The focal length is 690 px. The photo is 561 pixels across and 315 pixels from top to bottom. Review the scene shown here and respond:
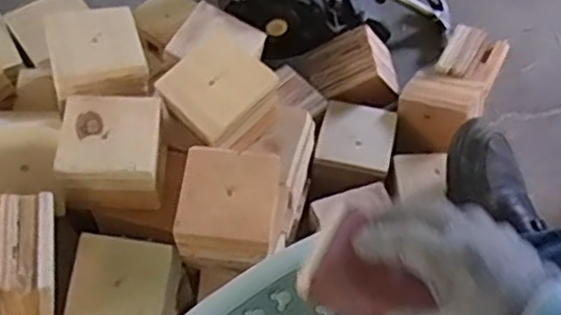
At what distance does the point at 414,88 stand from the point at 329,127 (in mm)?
127

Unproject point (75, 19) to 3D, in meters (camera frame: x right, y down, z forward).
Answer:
(-0.220, -0.148, 0.742)

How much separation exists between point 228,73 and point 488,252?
38.5cm

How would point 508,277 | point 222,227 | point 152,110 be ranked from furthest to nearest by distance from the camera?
point 152,110
point 222,227
point 508,277

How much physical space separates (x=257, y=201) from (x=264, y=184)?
26 millimetres

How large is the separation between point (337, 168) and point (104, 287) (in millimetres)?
328

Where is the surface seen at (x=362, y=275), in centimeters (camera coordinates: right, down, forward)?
(5.6, 8.1, 47.2)

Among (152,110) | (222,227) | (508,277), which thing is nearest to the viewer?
(508,277)

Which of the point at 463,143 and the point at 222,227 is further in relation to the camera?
the point at 463,143

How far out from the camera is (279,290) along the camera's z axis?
1.736ft

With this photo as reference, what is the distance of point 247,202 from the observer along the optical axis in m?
0.644

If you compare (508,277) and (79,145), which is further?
(79,145)

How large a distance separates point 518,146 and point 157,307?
555 mm

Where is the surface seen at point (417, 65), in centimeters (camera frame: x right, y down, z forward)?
(20.8, -13.9, 104.3)

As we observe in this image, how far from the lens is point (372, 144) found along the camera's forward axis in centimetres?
87.4

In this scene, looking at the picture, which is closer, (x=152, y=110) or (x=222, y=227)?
(x=222, y=227)

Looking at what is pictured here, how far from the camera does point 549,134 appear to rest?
38.28 inches

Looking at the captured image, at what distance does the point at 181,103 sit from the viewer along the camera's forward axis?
70.3 centimetres

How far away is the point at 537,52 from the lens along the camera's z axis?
1.069m

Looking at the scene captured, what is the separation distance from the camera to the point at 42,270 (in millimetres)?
600

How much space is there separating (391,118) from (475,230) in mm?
471

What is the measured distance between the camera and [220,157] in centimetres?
66.6

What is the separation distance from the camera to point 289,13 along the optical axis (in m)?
0.913
